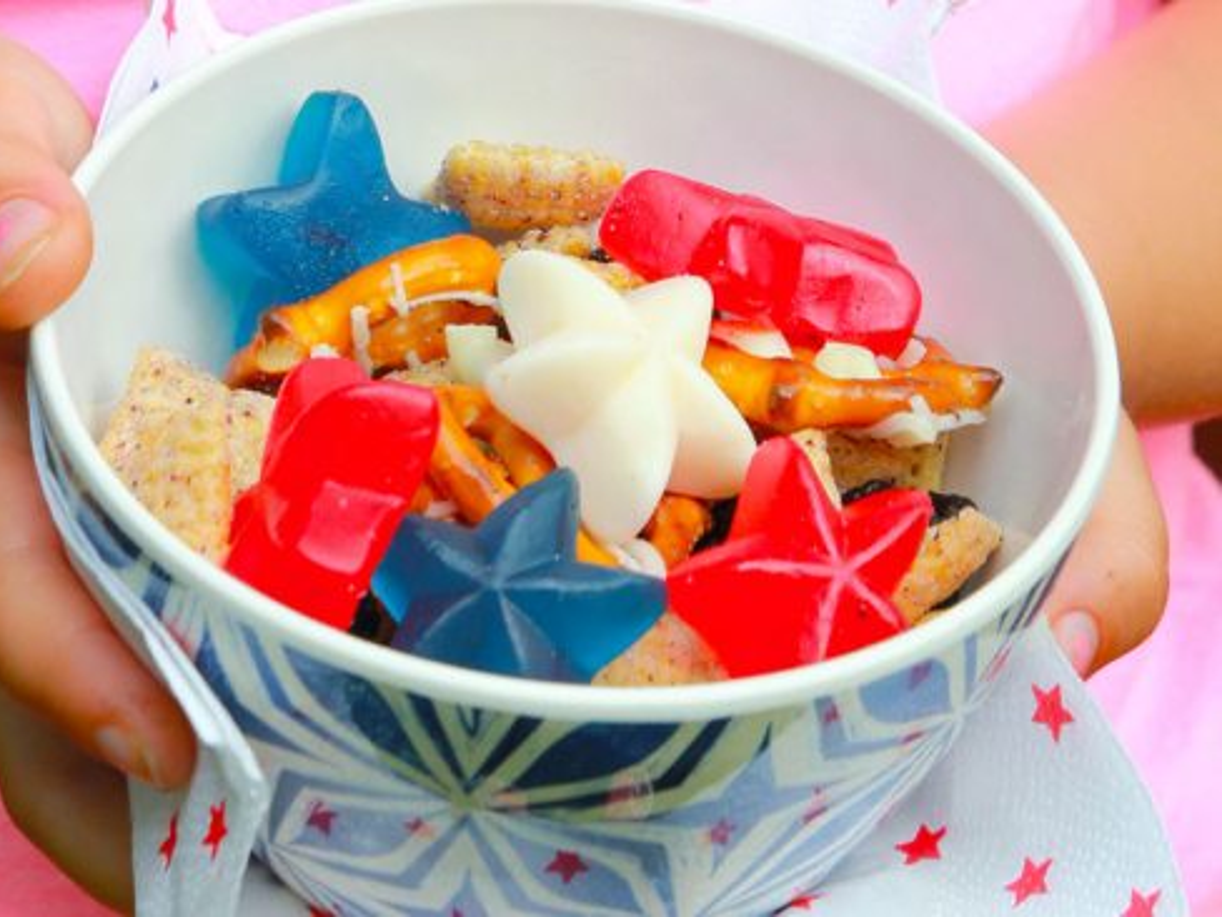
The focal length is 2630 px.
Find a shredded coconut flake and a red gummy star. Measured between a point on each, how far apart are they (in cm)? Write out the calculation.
Shredded coconut flake: at (920, 424), depth ≈ 28.4 cm
Red gummy star: at (800, 567), depth ≈ 25.6 cm
Gap in the image plane ≈ 2.3 cm
Depth gap = 28.4 − 25.6 = 2.8 cm
Straight-line distance = √(gap in the image plane² + depth gap²) = √(2.3² + 2.8²) = 3.6 cm
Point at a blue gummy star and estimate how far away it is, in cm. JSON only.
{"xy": [514, 590], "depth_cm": 24.6}
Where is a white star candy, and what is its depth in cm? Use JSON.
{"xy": [617, 389], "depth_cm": 27.0}
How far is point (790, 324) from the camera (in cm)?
30.0
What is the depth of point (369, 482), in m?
0.256
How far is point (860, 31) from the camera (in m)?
0.330
